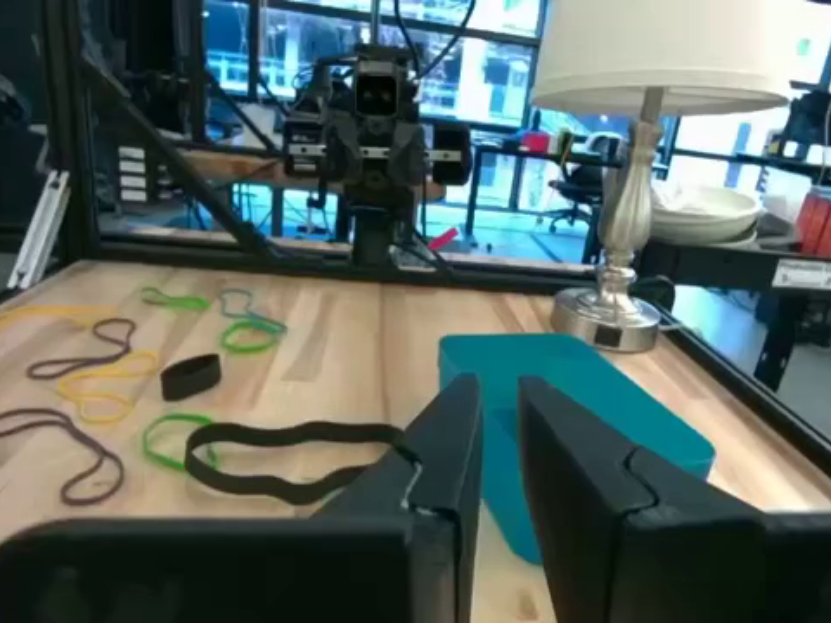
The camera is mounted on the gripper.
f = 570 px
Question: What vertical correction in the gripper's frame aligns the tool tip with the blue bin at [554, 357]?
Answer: 15.3 centimetres down

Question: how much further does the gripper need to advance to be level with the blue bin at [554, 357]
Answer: 34.0 centimetres

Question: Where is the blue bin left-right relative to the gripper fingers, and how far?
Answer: 7.2 centimetres right

